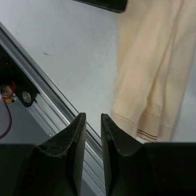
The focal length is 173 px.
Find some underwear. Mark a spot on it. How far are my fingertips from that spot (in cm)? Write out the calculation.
Where the fingertips would meet: pixel (90, 112), depth ≈ 14.9 cm
Underwear: pixel (155, 60), depth ≈ 22.4 cm
Ahead = object depth - fingertip depth = 22.4 - 14.9 = 7.5 cm
Right of the fingertips ≈ 8.4 cm
Down from the fingertips ≈ -5.8 cm
Straight-line distance = sqrt(ahead^2 + right^2 + down^2) = sqrt(7.5^2 + 8.4^2 + (-5.8)^2) = 12.7 cm
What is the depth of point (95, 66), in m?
0.284
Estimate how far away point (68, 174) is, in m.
0.060
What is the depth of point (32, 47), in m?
0.356
